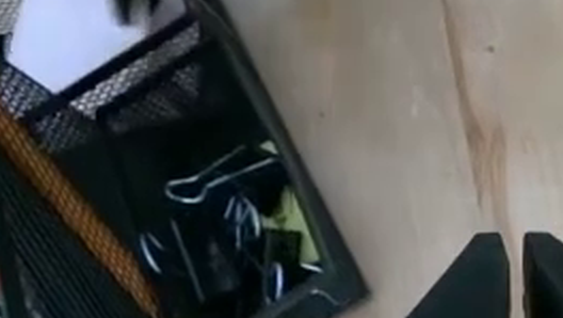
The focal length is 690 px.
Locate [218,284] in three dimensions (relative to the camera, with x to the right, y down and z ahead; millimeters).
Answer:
(-20, 43, 246)

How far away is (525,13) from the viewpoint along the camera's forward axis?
24.6cm

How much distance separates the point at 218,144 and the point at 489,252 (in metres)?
0.187

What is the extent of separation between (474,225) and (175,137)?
0.123 m

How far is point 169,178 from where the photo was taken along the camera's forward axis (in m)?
0.277

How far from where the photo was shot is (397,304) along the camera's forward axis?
22.6 cm

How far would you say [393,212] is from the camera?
0.784 ft

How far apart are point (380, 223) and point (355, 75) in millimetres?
62

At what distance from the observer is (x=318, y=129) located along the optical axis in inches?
10.49

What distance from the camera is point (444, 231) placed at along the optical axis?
228mm

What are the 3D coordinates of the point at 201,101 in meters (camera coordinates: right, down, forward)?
(-0.030, -0.023, 0.286)

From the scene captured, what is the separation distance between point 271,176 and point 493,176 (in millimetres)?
79

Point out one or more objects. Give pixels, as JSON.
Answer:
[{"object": "orange pencil", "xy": [65, 205]}]

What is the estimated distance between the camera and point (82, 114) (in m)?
0.309

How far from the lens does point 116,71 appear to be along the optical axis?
310 millimetres

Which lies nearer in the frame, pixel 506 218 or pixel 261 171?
pixel 506 218

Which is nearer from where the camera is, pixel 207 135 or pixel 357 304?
pixel 357 304
